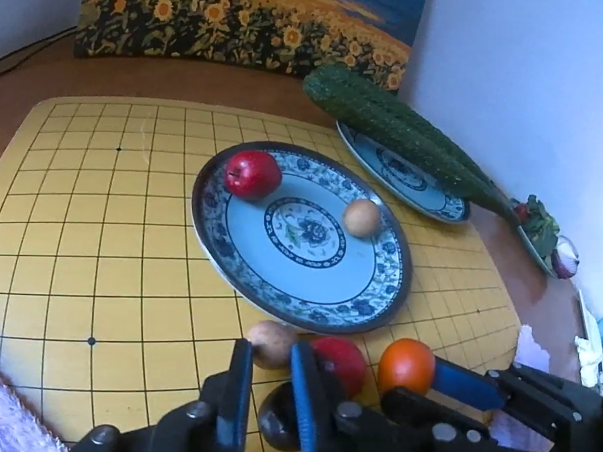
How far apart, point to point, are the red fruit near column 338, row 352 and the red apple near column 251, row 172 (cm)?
10.8 cm.
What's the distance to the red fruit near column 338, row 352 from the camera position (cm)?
13.1 cm.
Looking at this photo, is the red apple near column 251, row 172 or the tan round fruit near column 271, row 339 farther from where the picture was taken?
The red apple.
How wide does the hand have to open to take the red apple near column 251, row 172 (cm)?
3.4 cm.
